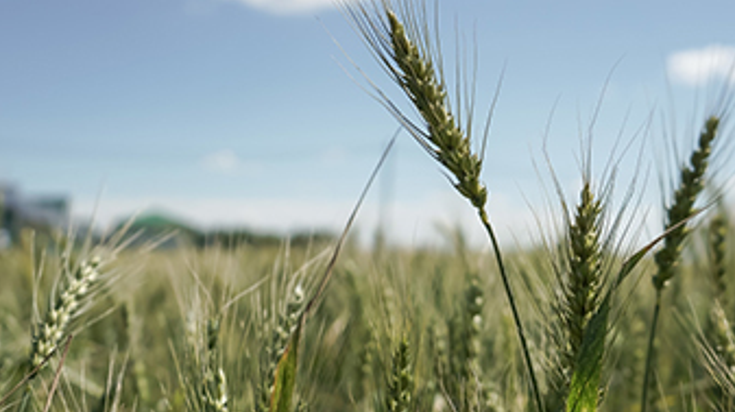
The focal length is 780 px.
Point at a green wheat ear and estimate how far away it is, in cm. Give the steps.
Pixel: (437, 114)
Edge pixels: (387, 11), (483, 210)
Apparent size = √((483 − 387)² + (210 − 11)²) = 221 px
Actual size ≈ 8.5 cm
Distance = focal length × actual size ÷ apparent size = 780 × 8.5 ÷ 221 = 30.0 cm
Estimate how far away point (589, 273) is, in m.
0.295
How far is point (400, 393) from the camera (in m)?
0.330
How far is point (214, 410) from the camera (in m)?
0.312
